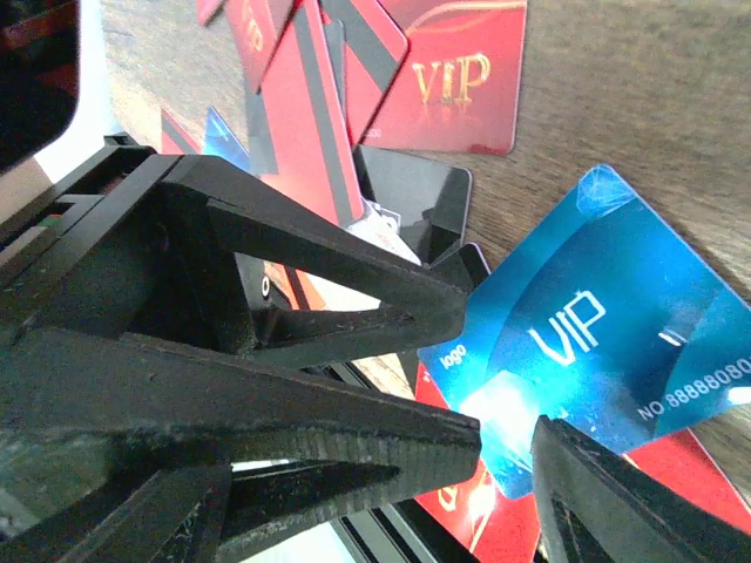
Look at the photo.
Q: How far vertically does the blue card @ <603, 327> sit from the gripper's forward line, in the gripper's own frame?
A: Up: 1.8 centimetres
Q: Are the gripper fingertips closer than 4 centimetres to the red credit card @ <452, 96>?
A: No
Q: Does the blue card @ <603, 327> lie left or right of the jaws?
A: Right
Q: Determine the axial distance between the fingertips and the blue card @ <603, 327>.
A: 1.9 centimetres
